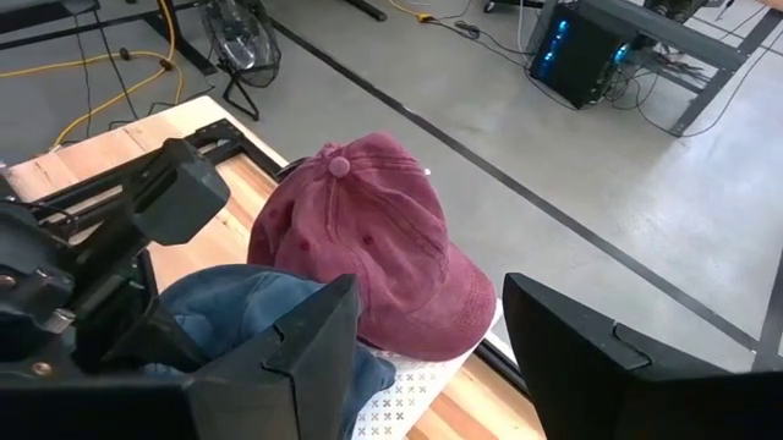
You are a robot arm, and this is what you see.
Right or left: which way to slide the gripper toward the dark pink cap at pixel (373, 246)?
Answer:
Left
What's the approach-axis offset to the dark pink cap at pixel (373, 246) from the fingertips?
Answer:
22.3 cm
